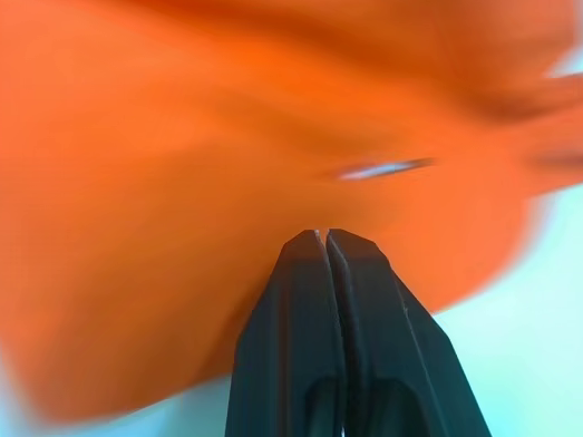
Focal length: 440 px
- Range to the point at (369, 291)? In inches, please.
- 3 inches
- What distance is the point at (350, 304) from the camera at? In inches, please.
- 3 inches
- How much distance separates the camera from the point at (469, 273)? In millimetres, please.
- 118 millimetres
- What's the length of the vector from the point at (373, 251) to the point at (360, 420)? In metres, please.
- 0.03 metres
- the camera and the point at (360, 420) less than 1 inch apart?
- no
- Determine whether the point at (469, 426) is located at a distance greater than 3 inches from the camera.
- no
